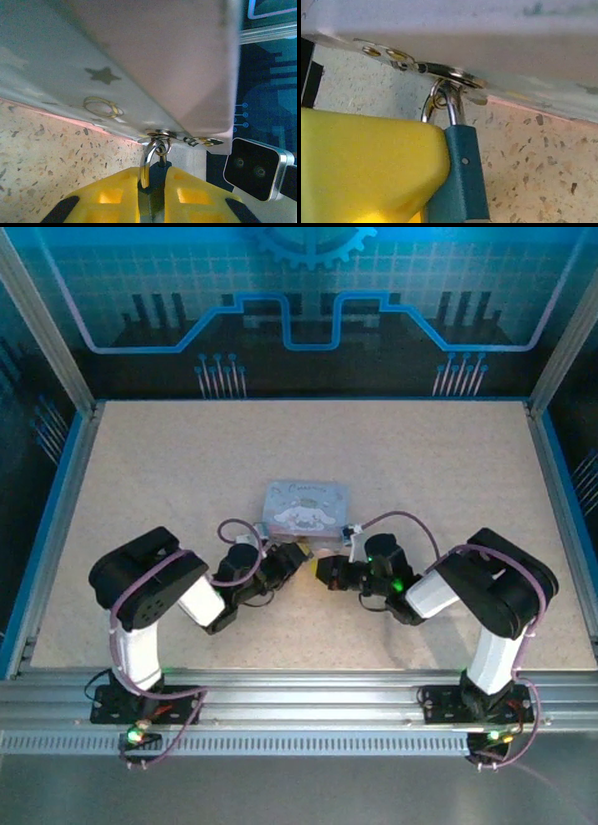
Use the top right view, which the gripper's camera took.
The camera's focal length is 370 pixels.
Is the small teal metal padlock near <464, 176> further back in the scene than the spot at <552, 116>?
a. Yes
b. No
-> b.
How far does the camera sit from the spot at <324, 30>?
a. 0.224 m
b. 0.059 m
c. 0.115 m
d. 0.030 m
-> c.
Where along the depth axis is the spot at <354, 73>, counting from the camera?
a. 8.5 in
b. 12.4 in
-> b.
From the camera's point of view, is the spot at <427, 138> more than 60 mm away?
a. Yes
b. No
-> a.
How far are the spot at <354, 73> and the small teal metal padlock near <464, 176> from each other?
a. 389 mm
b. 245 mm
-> b.
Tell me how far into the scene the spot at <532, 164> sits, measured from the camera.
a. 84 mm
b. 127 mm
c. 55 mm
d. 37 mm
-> b.
